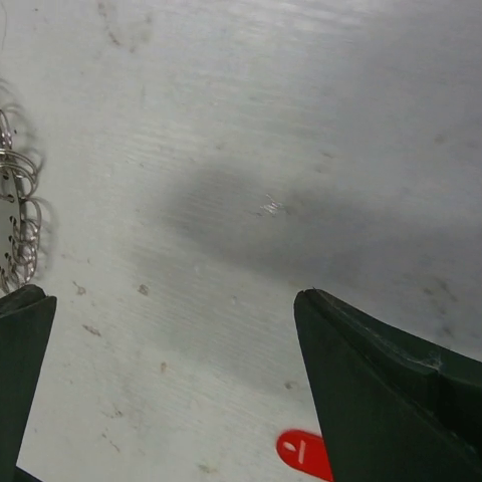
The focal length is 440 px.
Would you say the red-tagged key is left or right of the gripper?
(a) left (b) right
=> (b)
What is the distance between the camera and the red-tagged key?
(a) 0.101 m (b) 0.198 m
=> (b)
